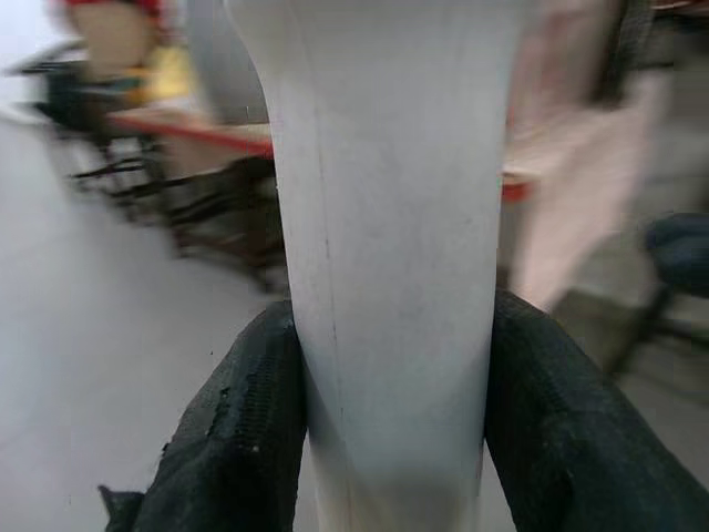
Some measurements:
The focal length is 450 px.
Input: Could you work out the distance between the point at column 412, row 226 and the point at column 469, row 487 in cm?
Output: ~5.8 centimeters
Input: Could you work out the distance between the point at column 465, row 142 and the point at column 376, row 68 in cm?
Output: ~1.6 centimeters
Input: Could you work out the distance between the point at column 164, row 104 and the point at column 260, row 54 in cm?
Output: ~94.4 centimeters
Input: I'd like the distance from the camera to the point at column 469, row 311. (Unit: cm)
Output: ~7.1 centimeters
